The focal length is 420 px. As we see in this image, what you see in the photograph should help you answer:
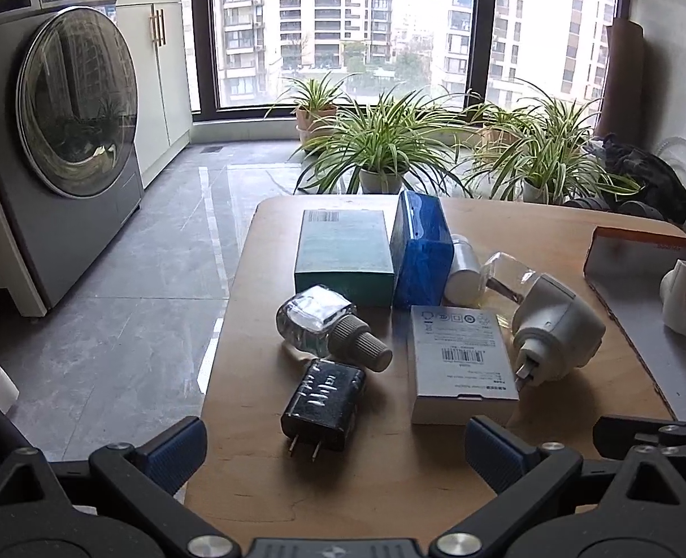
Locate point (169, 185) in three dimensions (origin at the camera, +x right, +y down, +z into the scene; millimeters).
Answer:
(-640, -359, 1456)

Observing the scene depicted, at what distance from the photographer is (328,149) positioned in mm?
1331

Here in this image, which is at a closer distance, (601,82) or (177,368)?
(177,368)

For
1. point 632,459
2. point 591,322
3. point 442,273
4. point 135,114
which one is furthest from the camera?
point 135,114

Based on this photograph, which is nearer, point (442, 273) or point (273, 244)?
point (442, 273)

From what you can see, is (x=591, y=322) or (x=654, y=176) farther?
(x=654, y=176)

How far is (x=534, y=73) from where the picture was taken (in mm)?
1674

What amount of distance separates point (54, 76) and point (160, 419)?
0.785 metres

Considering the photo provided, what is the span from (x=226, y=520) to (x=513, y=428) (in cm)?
17.0

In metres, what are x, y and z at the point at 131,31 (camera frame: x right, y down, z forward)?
(-0.679, -0.836, 1.092)

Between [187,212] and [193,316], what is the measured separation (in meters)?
0.522

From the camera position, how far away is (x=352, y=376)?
0.231 m

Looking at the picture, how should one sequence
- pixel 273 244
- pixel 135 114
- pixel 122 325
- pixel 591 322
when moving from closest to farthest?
pixel 591 322 < pixel 273 244 < pixel 122 325 < pixel 135 114

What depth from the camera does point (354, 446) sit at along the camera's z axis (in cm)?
21.8

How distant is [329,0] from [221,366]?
1806 millimetres

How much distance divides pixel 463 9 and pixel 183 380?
1.812m

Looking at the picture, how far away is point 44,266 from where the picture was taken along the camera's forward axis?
2.624 feet

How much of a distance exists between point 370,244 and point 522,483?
260 millimetres

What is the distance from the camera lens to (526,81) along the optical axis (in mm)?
1595

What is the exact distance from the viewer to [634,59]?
4.258 ft

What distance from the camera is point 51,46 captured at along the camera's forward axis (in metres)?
0.662

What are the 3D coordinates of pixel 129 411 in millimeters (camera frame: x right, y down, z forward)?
(-384, 229, 662)

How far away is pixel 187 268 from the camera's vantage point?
102.2 cm
